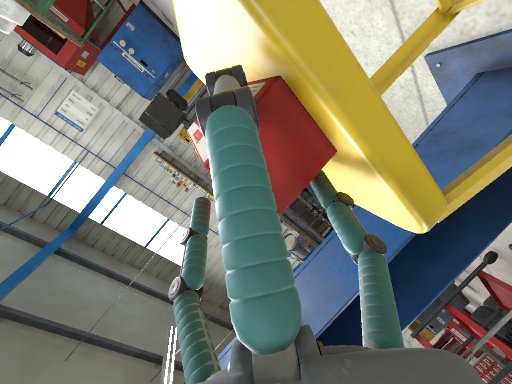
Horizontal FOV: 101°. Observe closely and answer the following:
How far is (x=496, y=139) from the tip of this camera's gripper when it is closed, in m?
0.671

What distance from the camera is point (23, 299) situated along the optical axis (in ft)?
9.002

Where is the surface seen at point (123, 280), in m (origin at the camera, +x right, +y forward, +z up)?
(-2.473, 3.966, -1.652)

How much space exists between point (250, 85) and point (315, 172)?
0.080 metres

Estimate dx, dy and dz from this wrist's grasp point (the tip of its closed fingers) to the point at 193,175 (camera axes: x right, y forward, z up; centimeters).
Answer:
(-124.0, 405.3, 30.6)

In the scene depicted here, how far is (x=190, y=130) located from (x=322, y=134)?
0.516ft

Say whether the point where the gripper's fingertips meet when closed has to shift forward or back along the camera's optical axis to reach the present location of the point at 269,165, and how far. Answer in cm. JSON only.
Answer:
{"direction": "back", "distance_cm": 3.3}

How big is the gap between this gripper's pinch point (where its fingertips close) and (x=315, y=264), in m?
0.592

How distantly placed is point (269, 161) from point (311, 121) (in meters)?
0.038

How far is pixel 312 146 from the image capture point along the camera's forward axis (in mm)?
148

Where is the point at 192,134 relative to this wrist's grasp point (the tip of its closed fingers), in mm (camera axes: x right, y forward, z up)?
(-61, 43, 36)

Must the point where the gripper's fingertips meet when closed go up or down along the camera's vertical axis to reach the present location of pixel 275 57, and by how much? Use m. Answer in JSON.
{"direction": "up", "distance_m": 0.048}

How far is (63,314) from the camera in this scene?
2.919 m

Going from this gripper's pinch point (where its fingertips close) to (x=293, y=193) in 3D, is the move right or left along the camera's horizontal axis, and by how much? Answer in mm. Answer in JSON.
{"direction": "right", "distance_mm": 31}

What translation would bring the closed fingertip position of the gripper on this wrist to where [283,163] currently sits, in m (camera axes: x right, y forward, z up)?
(0.022, -0.029, -0.003)

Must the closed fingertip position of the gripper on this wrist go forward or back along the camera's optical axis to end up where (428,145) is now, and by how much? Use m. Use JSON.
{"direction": "forward", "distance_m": 0.457}

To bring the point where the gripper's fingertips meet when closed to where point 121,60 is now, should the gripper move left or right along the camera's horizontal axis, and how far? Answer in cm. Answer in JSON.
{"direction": "left", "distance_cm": 178.3}

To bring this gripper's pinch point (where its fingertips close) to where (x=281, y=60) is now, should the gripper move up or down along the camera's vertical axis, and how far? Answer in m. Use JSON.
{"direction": "up", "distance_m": 0.045}

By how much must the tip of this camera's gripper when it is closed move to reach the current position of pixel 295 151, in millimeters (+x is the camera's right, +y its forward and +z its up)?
(30, -30, 5)

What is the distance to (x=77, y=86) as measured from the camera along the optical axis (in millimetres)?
3368
